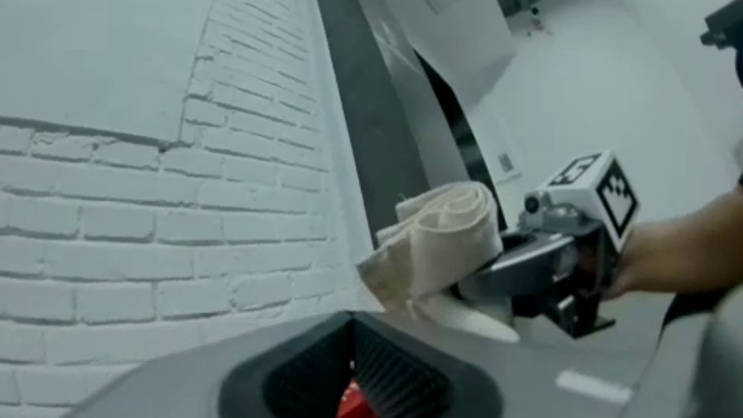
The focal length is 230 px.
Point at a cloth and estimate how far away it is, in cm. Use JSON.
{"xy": [446, 236], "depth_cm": 13.4}
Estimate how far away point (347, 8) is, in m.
0.792
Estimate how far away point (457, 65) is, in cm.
252.0
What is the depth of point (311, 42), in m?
0.843
